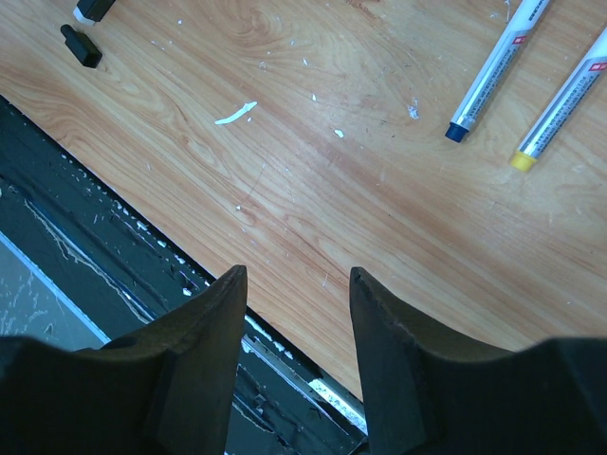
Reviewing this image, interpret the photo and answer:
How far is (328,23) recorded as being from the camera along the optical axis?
8.15 inches

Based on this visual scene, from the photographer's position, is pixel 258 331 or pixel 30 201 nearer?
pixel 258 331

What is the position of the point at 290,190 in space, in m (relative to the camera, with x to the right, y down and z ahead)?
(-0.006, -0.022, 0.236)

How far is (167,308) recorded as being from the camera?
0.299 metres

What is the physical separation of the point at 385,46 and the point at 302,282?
150 millimetres

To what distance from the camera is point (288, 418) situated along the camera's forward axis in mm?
273

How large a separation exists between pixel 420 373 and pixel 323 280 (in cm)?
17.8

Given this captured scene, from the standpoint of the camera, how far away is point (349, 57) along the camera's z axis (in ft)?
0.677

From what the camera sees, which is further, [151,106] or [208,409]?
[151,106]

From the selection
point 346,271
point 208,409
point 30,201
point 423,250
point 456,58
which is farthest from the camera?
point 30,201

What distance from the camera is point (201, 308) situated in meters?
0.098

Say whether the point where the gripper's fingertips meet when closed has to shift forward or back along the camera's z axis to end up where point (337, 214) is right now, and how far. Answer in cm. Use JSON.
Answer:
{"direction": "forward", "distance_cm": 7.9}

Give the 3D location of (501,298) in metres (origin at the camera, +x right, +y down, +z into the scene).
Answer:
(0.110, 0.040, 0.201)

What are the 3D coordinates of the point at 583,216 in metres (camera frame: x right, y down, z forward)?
(0.139, -0.004, 0.179)

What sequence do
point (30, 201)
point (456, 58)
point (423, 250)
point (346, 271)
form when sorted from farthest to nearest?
point (30, 201)
point (346, 271)
point (423, 250)
point (456, 58)

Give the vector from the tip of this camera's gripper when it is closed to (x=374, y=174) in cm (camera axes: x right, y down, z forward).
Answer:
(4.9, -4.9, 6.5)

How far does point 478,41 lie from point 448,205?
3.28 inches

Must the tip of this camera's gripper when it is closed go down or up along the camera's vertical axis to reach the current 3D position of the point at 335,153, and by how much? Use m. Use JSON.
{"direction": "up", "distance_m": 0.063}

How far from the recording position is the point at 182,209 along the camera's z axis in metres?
0.273

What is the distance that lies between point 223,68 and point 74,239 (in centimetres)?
20.6

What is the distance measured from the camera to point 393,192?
0.212 m

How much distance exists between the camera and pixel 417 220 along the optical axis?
21.0 centimetres

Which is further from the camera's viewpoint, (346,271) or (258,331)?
(258,331)

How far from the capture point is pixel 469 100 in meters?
0.180

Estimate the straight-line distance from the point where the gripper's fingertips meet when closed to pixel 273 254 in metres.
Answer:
0.102

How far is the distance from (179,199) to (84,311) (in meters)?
0.159

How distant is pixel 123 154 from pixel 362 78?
0.628 ft
